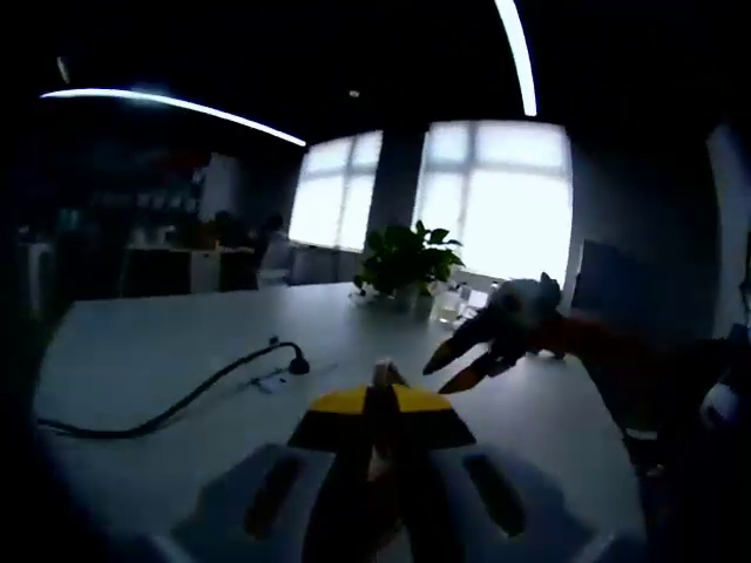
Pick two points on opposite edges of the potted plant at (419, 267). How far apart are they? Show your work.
Actual span: about 35.0 cm
Endpoints: (370, 251), (448, 277)
Span in pixels = sqrt((448 - 370)^2 + (277 - 251)^2) = 82 px
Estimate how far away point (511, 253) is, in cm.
221.7
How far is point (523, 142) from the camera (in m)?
2.02
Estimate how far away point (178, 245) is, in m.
1.96
